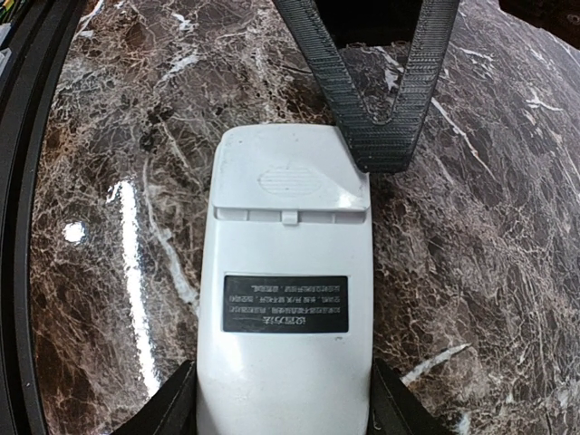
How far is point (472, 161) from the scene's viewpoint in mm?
153

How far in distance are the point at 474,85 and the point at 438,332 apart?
0.18 m

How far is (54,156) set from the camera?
4.95 inches

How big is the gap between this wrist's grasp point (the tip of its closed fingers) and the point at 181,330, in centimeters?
4.0

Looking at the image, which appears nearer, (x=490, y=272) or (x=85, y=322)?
(x=85, y=322)

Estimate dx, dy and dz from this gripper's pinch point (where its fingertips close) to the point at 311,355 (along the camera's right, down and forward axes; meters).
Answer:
(0.008, -0.012, -0.011)

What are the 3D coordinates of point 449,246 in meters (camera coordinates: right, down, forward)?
(0.078, 0.013, 0.130)

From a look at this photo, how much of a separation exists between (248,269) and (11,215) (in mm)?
124

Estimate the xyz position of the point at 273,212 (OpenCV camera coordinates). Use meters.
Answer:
(-0.003, -0.002, 0.096)

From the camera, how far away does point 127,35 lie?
0.17m

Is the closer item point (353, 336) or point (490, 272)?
point (353, 336)

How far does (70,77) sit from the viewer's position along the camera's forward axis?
0.15m

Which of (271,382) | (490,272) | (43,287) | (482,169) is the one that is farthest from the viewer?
(482,169)

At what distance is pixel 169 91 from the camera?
14.7cm

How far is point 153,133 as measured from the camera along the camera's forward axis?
0.446ft

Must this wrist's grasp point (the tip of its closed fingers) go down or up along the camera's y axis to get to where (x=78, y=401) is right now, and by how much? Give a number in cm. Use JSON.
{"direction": "down", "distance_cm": 1.9}

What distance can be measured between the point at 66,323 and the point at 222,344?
0.07 m

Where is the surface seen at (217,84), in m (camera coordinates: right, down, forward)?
(-0.034, -0.071, 0.152)

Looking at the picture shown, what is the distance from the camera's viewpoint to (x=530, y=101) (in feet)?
0.64

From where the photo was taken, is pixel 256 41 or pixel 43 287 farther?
pixel 256 41

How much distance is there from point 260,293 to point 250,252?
0.01 m

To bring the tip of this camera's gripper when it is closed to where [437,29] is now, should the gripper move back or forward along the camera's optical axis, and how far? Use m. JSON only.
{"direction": "back", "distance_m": 0.029}

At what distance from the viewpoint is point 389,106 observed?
160 mm

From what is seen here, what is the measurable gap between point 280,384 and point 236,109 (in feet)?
0.40

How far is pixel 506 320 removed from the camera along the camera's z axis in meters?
0.12

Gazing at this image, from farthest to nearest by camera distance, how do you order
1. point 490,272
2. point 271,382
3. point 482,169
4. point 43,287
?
1. point 482,169
2. point 490,272
3. point 43,287
4. point 271,382
